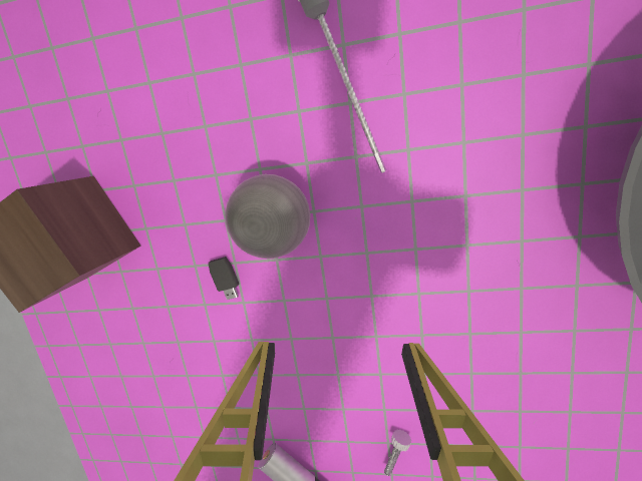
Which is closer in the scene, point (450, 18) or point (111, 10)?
point (450, 18)

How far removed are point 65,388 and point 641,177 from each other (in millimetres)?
382

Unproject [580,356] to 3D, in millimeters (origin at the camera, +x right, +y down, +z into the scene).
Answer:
(143, 64, 203)

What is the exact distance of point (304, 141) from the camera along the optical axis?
0.195 meters

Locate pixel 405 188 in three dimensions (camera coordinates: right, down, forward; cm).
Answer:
(4.4, -2.7, 19.3)

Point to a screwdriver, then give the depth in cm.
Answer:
[319,13], 16.7 cm

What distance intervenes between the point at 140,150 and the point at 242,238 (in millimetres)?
93

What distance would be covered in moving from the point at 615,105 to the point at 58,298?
34.2cm

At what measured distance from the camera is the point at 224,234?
219mm

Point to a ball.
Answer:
(267, 216)

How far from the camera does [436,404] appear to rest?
8.98 inches

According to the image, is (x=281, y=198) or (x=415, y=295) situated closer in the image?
(x=281, y=198)

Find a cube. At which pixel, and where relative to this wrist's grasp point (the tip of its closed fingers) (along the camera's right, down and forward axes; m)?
[57, 238], offset (-0.137, -0.037, 0.061)

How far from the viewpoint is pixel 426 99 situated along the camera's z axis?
0.179m

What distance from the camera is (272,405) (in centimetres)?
25.1

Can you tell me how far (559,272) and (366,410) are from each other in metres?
0.141

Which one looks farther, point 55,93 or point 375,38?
point 55,93

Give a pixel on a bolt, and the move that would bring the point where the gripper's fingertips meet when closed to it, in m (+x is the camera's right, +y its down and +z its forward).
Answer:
[400,444], offset (0.043, 0.090, 0.105)

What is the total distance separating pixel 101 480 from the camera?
30.6cm

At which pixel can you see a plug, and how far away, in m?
[224,277], 0.222 m

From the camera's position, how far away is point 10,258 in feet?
0.621

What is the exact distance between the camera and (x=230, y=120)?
0.199 meters
